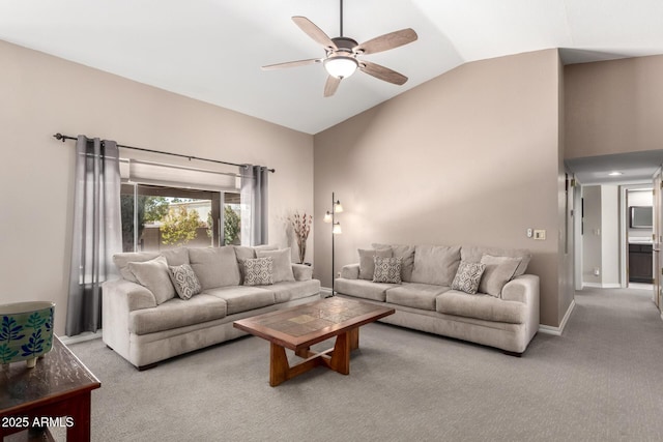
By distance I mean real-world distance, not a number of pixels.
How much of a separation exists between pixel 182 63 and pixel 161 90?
0.64m

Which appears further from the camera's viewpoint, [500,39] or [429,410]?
[500,39]

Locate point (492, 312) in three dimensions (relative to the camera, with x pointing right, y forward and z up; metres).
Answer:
(1.59, 3.46, -0.90)

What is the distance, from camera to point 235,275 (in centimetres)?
448

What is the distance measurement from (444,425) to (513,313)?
158 centimetres

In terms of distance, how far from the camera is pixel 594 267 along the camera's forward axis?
709 centimetres

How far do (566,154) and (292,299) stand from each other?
4.02 metres

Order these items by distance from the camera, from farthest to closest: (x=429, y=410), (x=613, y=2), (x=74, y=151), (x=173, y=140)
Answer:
(x=173, y=140)
(x=74, y=151)
(x=613, y=2)
(x=429, y=410)

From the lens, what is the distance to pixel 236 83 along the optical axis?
4.51 m

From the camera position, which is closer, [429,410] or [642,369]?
[429,410]

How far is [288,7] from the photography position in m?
3.34

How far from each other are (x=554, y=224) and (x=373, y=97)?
9.99ft

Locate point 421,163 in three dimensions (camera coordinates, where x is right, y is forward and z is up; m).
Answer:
(1.32, 5.17, 0.86)

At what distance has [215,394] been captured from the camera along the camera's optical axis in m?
2.61

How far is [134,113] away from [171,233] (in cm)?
153

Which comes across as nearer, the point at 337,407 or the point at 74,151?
the point at 337,407

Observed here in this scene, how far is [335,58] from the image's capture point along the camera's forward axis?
2742mm

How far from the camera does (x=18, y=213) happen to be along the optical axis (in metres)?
3.39

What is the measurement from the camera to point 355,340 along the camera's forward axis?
138 inches

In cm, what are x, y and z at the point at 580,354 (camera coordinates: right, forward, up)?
(243, 342, -130)

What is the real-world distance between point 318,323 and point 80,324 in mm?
2651

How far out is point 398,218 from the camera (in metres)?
5.43

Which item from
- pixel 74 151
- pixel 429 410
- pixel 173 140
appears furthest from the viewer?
pixel 173 140
